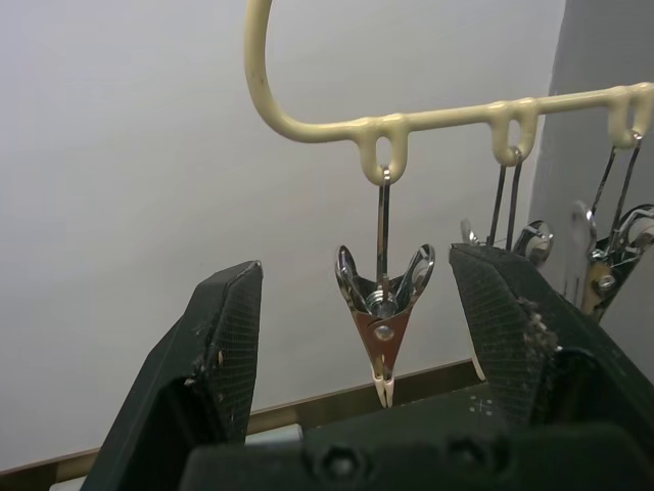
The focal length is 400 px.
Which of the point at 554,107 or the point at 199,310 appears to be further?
the point at 554,107

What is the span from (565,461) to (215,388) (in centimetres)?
5.1

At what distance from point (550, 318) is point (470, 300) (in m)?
0.03

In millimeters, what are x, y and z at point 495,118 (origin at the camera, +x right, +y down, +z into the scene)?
(57, -43, 139)

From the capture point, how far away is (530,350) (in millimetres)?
67

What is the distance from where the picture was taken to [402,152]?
12.7cm

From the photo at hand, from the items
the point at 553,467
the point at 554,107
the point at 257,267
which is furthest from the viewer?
the point at 554,107

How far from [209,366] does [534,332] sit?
0.05m

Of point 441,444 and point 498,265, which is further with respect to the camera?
point 498,265

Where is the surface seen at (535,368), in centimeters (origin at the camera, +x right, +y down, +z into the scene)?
(3.4, 2.1, 6.6)

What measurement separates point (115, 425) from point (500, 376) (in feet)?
0.23

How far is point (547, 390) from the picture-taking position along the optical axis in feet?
0.21

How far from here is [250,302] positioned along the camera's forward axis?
94mm

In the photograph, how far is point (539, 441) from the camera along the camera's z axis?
0.05 metres

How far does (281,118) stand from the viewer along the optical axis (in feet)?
0.43

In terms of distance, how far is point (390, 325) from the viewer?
14.0 centimetres

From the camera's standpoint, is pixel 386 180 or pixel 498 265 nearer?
pixel 498 265

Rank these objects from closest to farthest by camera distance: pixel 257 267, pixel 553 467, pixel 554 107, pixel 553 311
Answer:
pixel 553 467, pixel 553 311, pixel 257 267, pixel 554 107

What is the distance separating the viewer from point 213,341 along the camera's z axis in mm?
69

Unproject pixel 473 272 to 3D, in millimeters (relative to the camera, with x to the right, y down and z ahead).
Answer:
(34, 7, 95)

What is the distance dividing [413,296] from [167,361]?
87mm

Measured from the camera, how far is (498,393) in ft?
0.26
